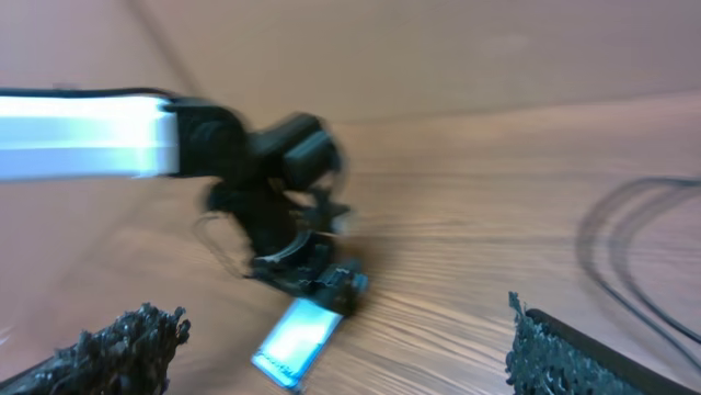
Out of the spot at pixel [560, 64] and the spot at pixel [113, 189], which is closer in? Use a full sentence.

In the depth comparison of the spot at pixel [560, 64] and the spot at pixel [113, 189], the closer one is the spot at pixel [560, 64].

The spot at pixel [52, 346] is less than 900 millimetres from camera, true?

Yes.

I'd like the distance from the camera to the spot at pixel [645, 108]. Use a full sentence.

From where the picture was taken, the spot at pixel [645, 108] is about 472 millimetres away.

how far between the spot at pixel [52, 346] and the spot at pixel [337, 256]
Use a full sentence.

The distance of the spot at pixel [52, 346] from the spot at pixel [337, 256] is about 620 millimetres.

